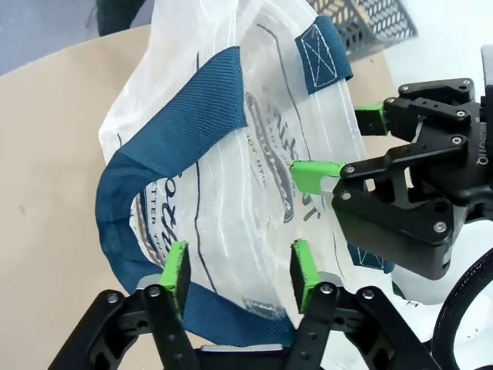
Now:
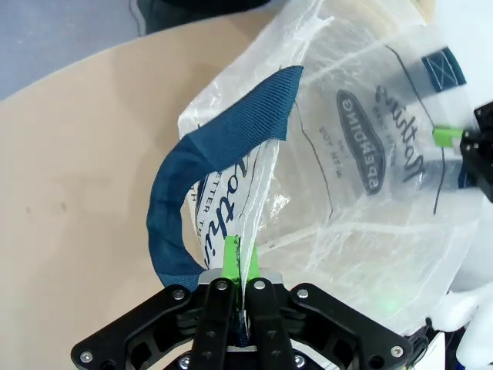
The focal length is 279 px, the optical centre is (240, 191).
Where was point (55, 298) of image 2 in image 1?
[11, 307]
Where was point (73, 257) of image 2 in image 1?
[28, 266]
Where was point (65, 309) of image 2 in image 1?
[21, 319]
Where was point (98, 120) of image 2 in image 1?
[59, 123]
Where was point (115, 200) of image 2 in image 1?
[71, 208]
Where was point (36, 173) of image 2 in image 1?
out of view
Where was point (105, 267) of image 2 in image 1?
[59, 278]
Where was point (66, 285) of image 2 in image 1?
[21, 295]
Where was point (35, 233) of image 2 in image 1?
out of view
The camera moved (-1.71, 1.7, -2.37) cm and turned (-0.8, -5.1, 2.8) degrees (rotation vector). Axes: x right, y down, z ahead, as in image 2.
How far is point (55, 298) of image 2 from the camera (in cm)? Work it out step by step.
In image 1: (11, 307)
Lens distortion: too large to triangulate
Estimated depth ≈ 31.4 cm
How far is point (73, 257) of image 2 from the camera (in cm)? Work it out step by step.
In image 1: (28, 266)
Lens distortion: too large to triangulate
Estimated depth ≈ 33.3 cm
